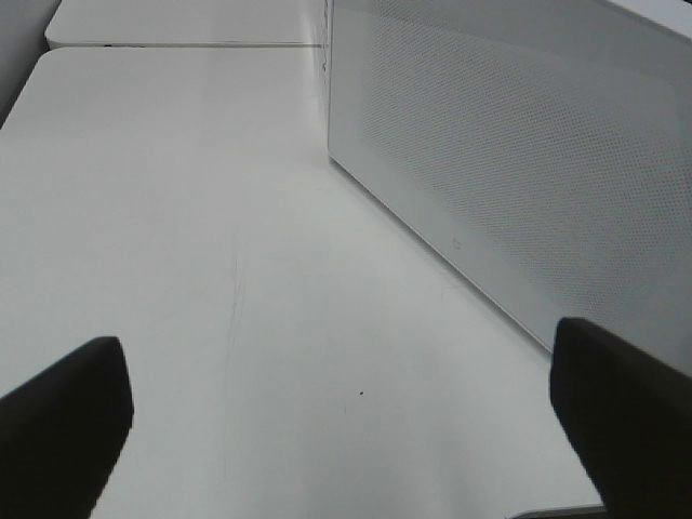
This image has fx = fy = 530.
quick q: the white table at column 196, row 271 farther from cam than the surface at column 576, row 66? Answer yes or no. Yes
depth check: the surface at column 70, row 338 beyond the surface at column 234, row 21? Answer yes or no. No
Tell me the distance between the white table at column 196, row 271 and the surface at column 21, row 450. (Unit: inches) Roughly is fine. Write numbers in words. Fourteen inches
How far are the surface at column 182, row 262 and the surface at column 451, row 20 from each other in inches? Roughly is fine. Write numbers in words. Eleven inches
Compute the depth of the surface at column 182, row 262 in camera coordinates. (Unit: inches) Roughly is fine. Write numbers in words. Eighteen inches
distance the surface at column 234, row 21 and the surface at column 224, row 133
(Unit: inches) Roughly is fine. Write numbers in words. Nine inches
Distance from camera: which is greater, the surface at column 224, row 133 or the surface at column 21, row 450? The surface at column 224, row 133
